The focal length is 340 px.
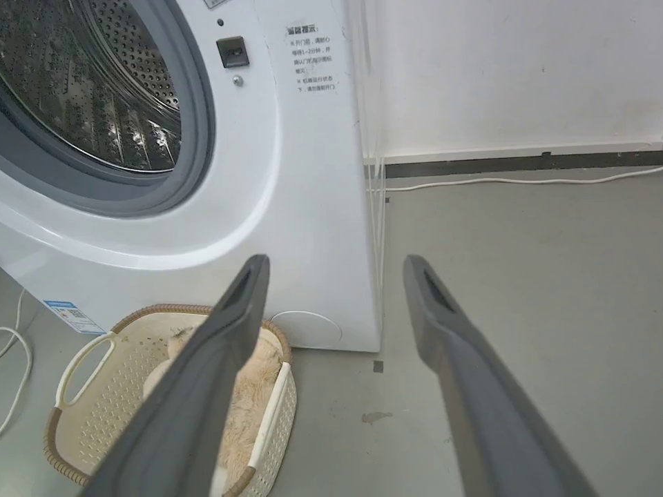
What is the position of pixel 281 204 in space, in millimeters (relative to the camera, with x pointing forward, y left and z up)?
(350, 53, 46)

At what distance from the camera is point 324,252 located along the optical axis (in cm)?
39.3

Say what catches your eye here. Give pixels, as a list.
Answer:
- perforated steel drum [88,97]

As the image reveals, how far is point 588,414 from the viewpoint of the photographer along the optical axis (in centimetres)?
47.1

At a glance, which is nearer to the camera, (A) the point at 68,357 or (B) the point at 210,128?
(B) the point at 210,128

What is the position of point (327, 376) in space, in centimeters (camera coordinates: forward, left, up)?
(56.7, 0.8, -21.4)

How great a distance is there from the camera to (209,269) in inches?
17.57

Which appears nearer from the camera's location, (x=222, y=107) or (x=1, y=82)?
(x=222, y=107)

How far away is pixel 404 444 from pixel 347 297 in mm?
233

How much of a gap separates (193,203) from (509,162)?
776mm

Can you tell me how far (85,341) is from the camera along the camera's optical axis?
69.3 cm

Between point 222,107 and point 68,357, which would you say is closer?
point 222,107

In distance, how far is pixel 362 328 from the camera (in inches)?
19.80

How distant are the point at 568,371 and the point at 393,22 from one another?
0.71 m

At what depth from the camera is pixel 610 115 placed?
73.9cm

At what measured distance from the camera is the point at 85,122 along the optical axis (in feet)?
1.53

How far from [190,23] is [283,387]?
0.37 meters

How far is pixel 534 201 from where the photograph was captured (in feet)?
2.58
